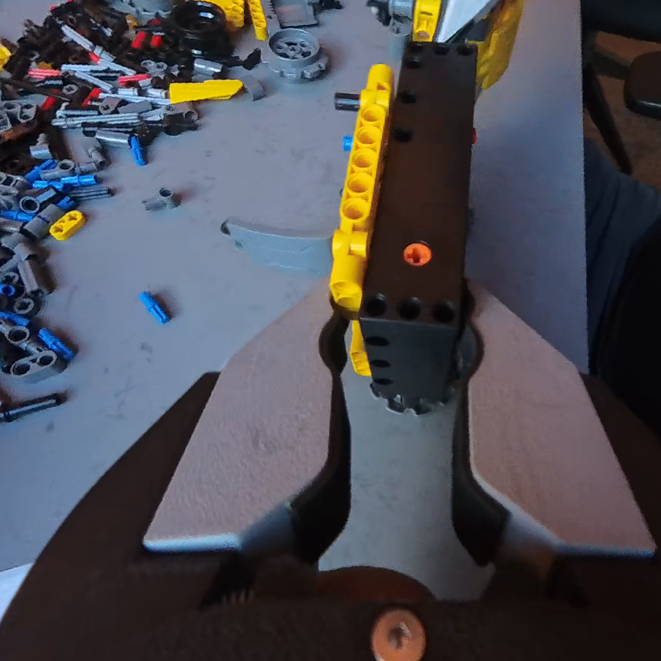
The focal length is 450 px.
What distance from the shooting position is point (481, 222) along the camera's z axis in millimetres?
230

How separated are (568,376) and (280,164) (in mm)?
206

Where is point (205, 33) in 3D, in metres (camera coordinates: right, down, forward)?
(-0.066, -0.168, 0.270)

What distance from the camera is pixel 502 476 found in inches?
2.71

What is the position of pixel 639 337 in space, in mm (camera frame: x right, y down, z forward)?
(194, 5, 253)

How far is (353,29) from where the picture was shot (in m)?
0.30

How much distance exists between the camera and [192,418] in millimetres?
88

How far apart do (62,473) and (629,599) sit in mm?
189

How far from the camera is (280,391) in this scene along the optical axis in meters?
0.09

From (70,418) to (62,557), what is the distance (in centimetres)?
14.0

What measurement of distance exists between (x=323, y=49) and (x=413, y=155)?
195 mm

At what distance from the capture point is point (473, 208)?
23.4 centimetres

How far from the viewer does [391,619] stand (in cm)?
5.2

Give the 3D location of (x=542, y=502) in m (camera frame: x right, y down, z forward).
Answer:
(0.033, 0.026, 0.064)

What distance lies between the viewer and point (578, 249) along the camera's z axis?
22.0 centimetres

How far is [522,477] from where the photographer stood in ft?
0.22
